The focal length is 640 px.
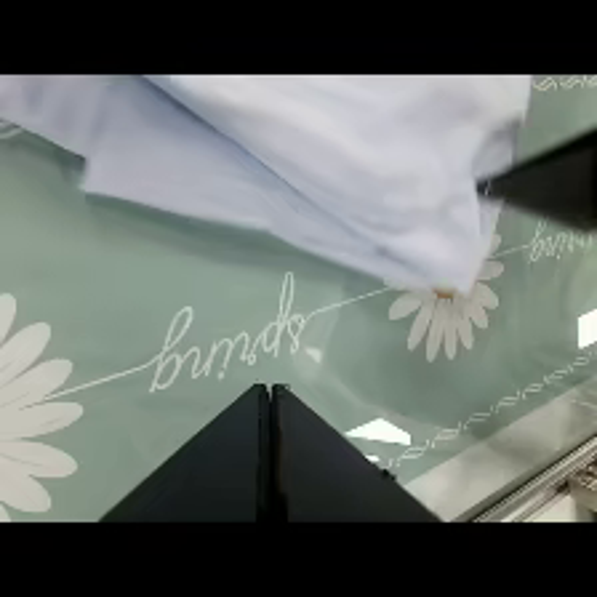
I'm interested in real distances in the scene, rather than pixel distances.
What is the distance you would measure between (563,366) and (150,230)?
0.372m

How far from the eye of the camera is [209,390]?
324 mm

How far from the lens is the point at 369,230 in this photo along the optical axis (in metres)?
0.380

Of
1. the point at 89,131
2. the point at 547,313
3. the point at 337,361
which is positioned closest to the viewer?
the point at 89,131

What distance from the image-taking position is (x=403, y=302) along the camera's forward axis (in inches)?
15.82

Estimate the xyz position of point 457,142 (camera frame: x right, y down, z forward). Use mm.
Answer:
(117, -109, 419)

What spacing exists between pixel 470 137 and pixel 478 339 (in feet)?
0.455

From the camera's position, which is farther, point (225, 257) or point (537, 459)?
point (537, 459)

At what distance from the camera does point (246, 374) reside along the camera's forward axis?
1.104ft

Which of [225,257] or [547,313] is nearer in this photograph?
[225,257]

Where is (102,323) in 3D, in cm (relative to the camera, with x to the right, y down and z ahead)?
(-7.9, 0.7, 28.9)

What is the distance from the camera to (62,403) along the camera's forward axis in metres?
0.280

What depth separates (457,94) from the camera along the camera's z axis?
16.40 inches

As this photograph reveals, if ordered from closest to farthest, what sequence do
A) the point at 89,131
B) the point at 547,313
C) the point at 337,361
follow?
1. the point at 89,131
2. the point at 337,361
3. the point at 547,313

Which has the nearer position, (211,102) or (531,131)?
(211,102)

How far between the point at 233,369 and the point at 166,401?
4.0cm

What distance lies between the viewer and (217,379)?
0.326m

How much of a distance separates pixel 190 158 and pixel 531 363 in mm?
319

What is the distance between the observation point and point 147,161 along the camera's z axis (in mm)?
296

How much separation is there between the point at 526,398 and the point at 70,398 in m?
0.351

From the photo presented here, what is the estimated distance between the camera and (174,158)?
0.304 meters

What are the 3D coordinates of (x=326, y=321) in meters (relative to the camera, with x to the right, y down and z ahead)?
(0.027, 0.007, 0.366)

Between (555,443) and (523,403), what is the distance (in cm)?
6.4
